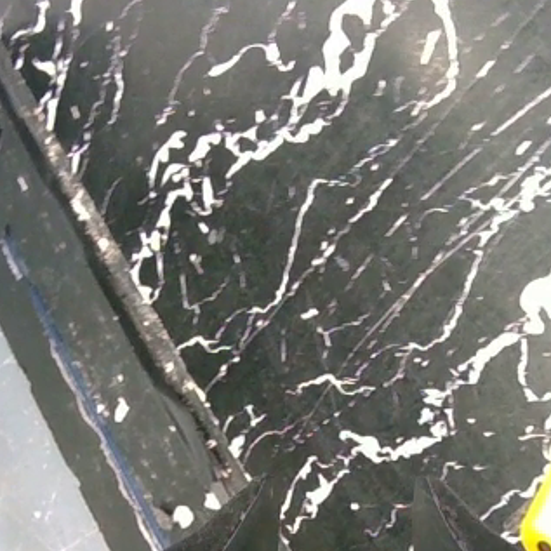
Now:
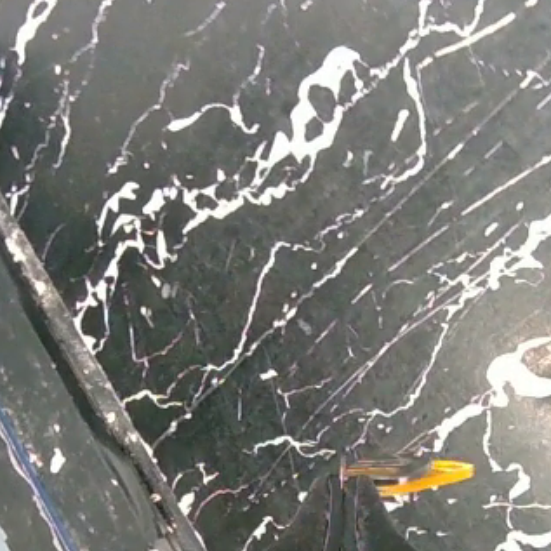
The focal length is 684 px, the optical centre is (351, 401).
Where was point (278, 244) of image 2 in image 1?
[316, 181]
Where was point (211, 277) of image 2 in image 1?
[253, 219]
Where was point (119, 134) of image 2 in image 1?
[166, 85]
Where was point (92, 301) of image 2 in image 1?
[147, 252]
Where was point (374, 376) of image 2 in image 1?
[410, 309]
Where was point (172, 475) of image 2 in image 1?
[224, 418]
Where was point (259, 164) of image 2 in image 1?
[295, 101]
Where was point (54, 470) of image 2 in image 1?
[119, 419]
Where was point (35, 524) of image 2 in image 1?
[103, 470]
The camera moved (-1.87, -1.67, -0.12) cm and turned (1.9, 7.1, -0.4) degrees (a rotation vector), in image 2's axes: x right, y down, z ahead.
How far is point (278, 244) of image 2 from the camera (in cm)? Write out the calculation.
In image 1: (316, 181)
Lens distortion: small
Without the rotation = (316, 181) rotated by (-1.9, -7.1, 0.4) degrees = (232, 202)
Parallax in x = 232 − 278 = -46 px
Pixels from centre = 232 − 351 = -119 px
Depth = (focal length × move right − pixels from centre × move ahead) ÷ parallax = (684 × (-1.87) − (-119) × (-0.12)) ÷ (-46) = (-1279.08 − 14.28) ÷ (-46) = -1293.36 ÷ (-46) = 28.1 cm
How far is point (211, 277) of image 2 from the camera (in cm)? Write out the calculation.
In image 1: (253, 219)
Lens distortion: small
Without the rotation = (253, 219) rotated by (-1.9, -7.1, 0.4) degrees = (167, 238)
Parallax in x = 167 − 211 = -44 px
Pixels from centre = 167 − 351 = -184 px
Depth = (focal length × move right − pixels from centre × move ahead) ÷ parallax = (684 × (-1.87) − (-184) × (-0.12)) ÷ (-44) = (-1279.08 − 22.08) ÷ (-44) = -1301.16 ÷ (-44) = 29.6 cm
